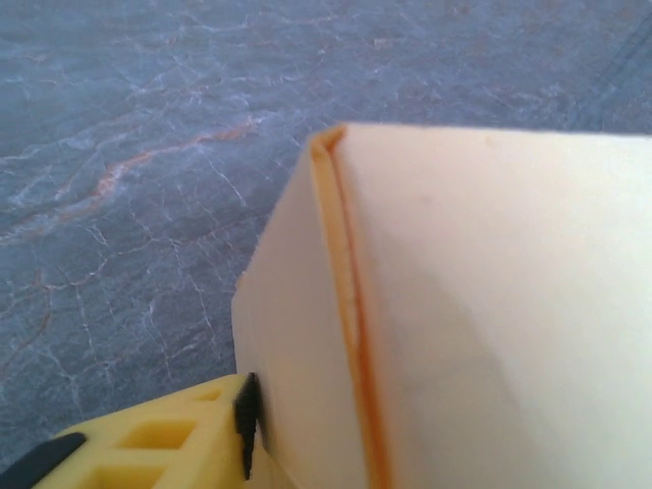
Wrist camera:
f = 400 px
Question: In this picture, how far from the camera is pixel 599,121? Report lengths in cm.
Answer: around 28.9 centimeters

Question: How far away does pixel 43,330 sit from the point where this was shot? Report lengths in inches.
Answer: around 4.9 inches

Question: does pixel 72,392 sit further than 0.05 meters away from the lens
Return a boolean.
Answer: true

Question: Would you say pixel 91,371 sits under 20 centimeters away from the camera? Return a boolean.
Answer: true

